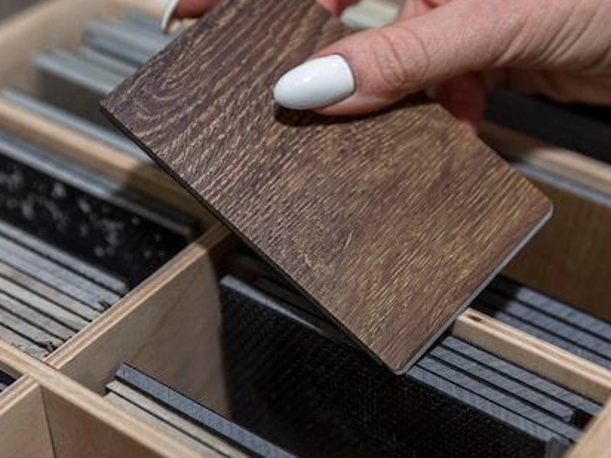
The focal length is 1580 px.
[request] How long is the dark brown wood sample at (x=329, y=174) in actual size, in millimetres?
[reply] Approximately 100 mm.
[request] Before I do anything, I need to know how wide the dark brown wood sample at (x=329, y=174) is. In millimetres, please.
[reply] It measures about 54 mm.
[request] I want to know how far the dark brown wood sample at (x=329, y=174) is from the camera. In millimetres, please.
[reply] It's roughly 401 mm from the lens.
